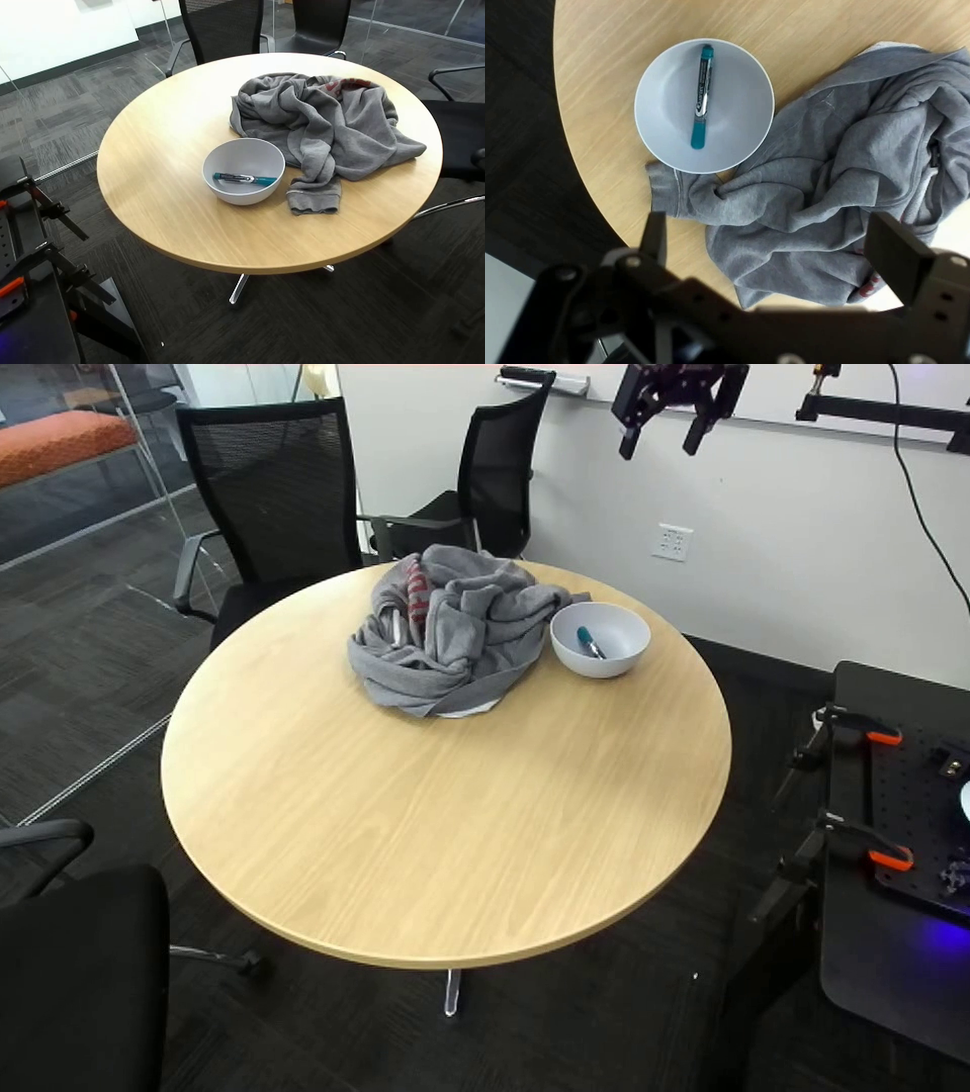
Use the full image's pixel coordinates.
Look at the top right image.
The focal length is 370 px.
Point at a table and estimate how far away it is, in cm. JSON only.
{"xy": [596, 76], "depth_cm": 47.1}
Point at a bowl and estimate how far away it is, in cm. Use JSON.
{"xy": [743, 101], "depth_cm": 49.7}
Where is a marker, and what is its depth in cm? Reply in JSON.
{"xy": [702, 98], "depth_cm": 48.5}
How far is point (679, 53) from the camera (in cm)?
44.2
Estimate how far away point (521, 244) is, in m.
1.489
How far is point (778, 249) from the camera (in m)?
0.572
